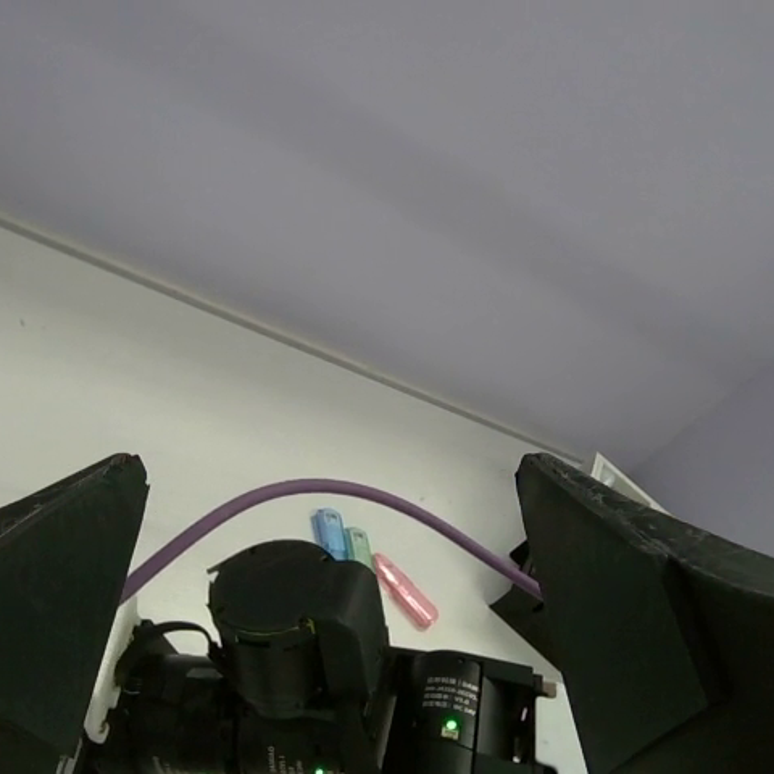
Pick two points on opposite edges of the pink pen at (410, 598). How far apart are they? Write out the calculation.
Physical size ≈ 8.0 cm
Edge pixels: (374, 560), (433, 623)
Size in the image = √((433 - 374)² + (623 - 560)²) = 86 px
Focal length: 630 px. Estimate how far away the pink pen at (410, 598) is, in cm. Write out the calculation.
Depth = focal length × physical size / size in the image = 630 × 8.0 / 86 = 58.6 cm
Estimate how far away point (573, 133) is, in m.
0.71
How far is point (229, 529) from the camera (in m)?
0.56
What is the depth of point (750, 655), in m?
0.06
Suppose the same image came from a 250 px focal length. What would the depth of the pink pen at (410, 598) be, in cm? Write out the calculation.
Depth = focal length × physical size / size in the image = 250 × 8.0 / 86 = 23.3 cm
